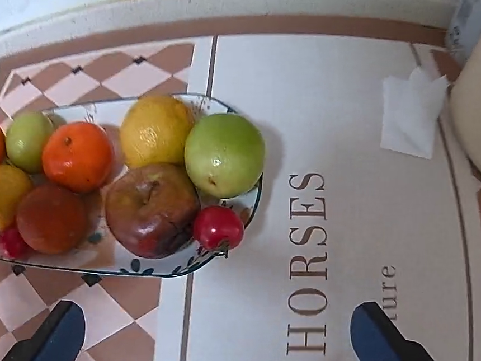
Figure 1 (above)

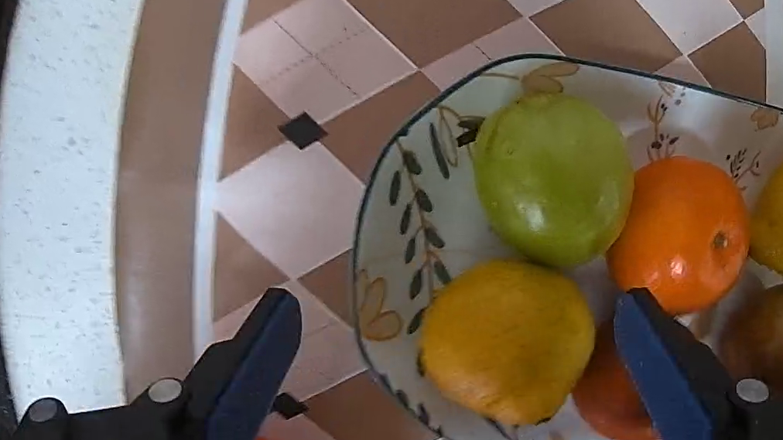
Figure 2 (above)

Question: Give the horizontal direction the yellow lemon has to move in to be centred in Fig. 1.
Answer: right

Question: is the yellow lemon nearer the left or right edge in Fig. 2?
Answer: right

